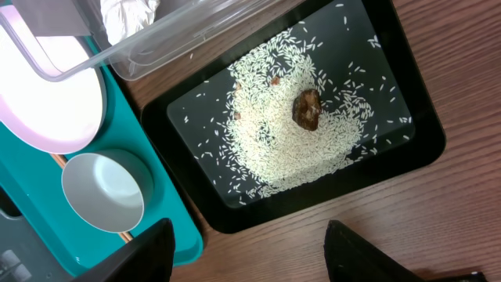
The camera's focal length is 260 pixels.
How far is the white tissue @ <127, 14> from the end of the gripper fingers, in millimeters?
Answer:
roughly 247 mm
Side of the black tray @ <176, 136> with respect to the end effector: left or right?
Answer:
left
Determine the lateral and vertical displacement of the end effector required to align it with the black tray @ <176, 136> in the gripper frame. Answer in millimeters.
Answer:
94 mm to the left, 61 mm down
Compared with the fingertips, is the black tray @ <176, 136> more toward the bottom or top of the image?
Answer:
top
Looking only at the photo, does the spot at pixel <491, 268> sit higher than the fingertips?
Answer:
no
